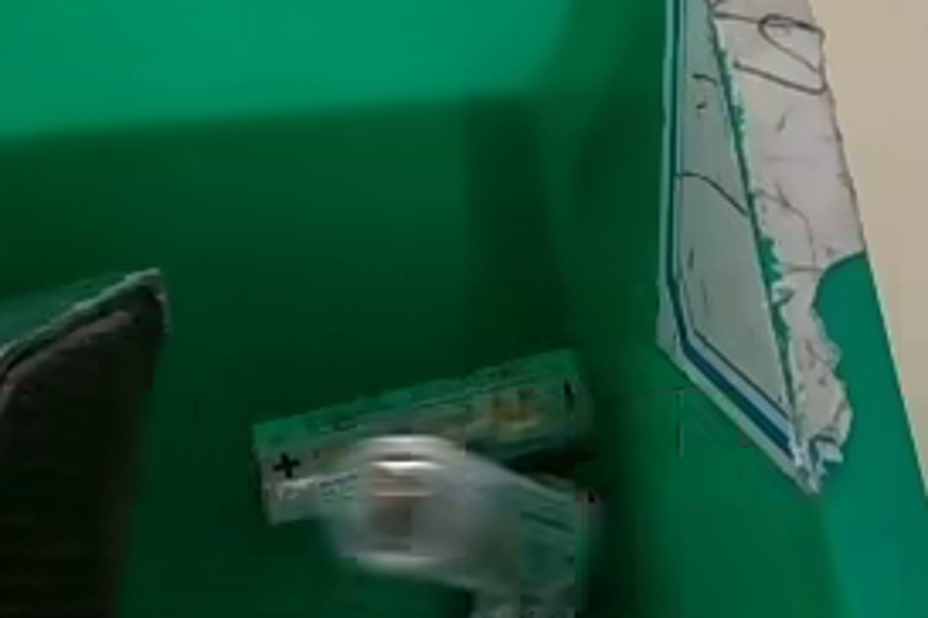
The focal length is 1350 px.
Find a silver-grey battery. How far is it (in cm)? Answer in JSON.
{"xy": [433, 511], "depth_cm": 18.0}
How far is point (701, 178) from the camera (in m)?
0.151
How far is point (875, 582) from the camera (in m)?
0.123
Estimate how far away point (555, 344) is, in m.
0.211
